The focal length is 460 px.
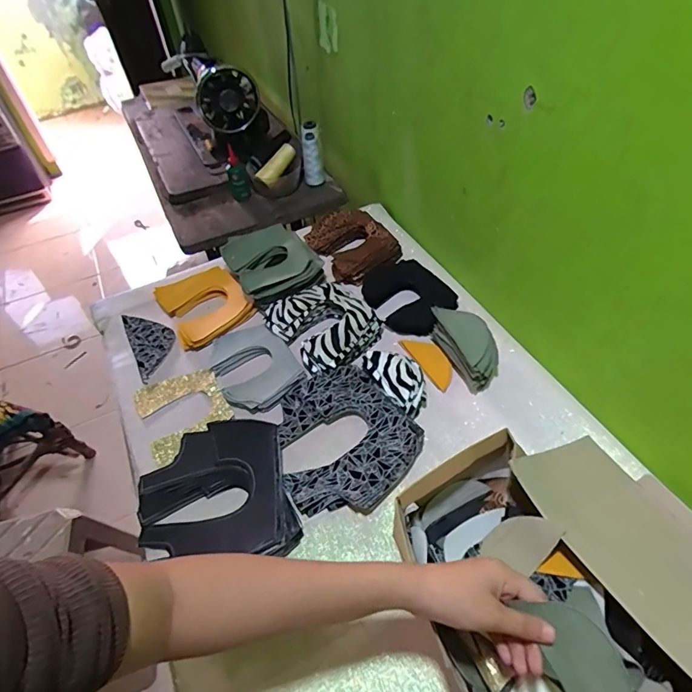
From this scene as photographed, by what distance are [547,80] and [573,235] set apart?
0.177 m

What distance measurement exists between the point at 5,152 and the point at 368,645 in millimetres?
2701

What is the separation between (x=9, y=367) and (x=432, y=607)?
1883 mm

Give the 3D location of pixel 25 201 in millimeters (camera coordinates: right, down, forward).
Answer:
(-1645, -743, 2341)

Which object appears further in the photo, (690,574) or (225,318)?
(225,318)

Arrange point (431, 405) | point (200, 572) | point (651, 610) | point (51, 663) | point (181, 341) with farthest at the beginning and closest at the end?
1. point (181, 341)
2. point (431, 405)
3. point (651, 610)
4. point (200, 572)
5. point (51, 663)

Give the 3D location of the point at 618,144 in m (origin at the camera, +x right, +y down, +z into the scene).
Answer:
(0.273, -0.202, 0.457)

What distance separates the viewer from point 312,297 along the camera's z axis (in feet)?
2.516

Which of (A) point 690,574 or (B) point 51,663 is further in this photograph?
(A) point 690,574

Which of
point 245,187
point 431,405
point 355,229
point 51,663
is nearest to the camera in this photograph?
point 51,663

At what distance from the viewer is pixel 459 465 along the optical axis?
497 millimetres

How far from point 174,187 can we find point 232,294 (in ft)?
1.386

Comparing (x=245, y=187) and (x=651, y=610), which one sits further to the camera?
(x=245, y=187)

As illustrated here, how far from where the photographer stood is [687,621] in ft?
1.340

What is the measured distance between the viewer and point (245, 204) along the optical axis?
3.379 feet

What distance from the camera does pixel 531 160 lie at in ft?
1.890

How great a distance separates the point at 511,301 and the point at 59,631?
0.664 m

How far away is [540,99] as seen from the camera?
1.709ft

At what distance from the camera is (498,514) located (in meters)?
0.525

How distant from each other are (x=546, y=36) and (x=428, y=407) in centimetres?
46.6

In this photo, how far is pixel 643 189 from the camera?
450 mm

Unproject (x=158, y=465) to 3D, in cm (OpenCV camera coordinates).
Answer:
(-25.6, 16.2, 62.1)

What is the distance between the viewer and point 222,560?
0.363 m
